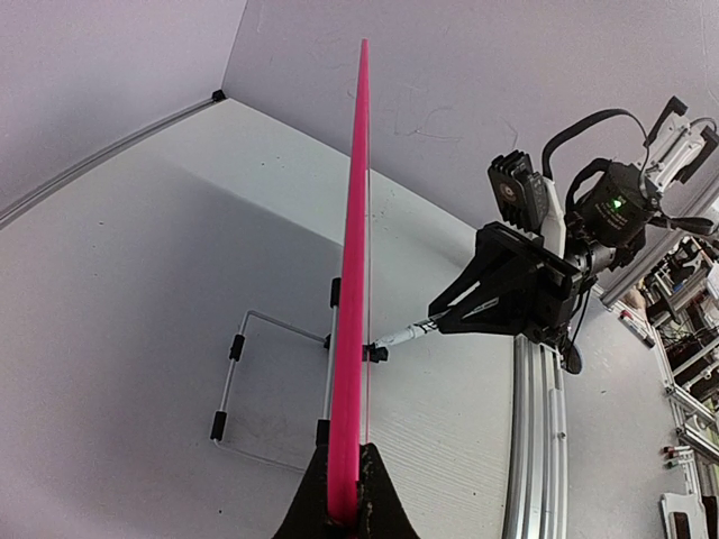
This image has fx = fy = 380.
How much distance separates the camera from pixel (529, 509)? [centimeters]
36.3
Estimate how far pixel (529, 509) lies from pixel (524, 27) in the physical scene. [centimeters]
76.3
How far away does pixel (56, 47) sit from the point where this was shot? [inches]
13.3
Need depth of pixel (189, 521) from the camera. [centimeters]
25.1
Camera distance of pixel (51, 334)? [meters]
0.301
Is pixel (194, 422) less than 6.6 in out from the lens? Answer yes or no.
no
